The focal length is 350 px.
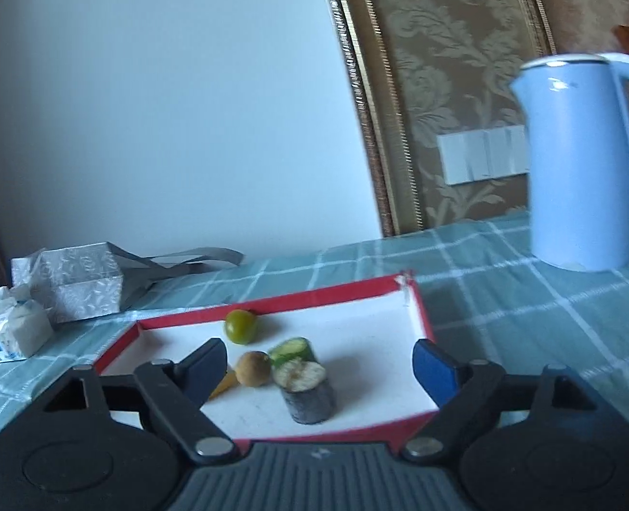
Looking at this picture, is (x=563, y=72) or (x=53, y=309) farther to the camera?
(x=53, y=309)

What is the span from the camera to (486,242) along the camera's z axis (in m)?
0.44

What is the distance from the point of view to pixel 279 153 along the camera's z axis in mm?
694

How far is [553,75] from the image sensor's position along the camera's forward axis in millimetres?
272

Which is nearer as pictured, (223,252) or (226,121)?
(223,252)

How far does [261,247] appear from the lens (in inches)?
30.15

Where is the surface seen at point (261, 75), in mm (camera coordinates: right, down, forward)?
(-106, -357, 648)

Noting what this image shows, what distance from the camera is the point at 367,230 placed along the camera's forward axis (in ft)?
2.35

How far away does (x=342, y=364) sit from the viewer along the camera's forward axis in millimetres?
281

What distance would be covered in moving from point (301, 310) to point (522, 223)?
363 millimetres

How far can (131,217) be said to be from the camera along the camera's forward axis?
794mm

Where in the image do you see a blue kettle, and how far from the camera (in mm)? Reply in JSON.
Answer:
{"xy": [587, 162], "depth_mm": 277}

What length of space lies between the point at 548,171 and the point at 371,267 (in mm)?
256

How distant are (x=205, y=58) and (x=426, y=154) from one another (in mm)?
492

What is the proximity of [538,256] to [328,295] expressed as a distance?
25.2 centimetres

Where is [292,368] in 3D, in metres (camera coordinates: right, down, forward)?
(-0.015, 0.078, 0.241)

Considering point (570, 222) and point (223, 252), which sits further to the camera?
point (223, 252)

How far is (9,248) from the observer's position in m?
0.90
